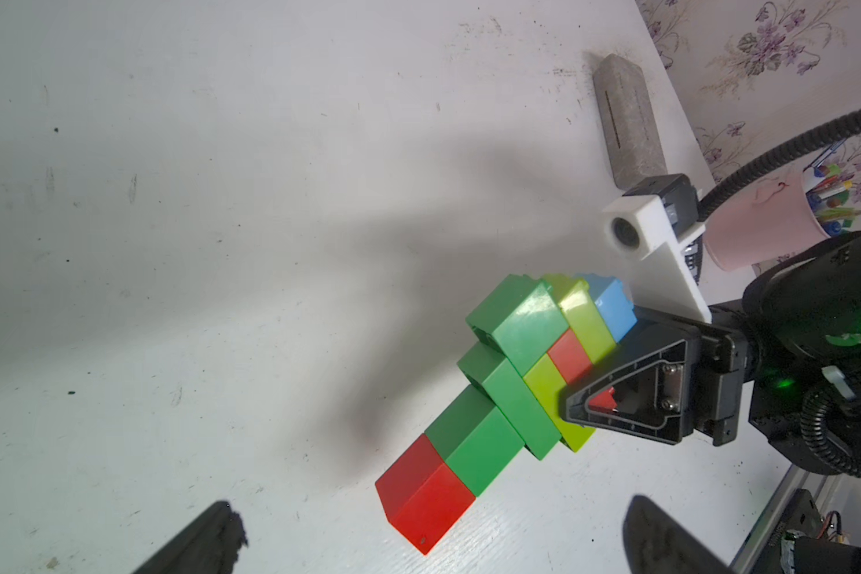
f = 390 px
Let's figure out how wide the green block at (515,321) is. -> 43 mm
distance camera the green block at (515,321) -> 205 mm
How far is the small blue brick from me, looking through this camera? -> 232 mm
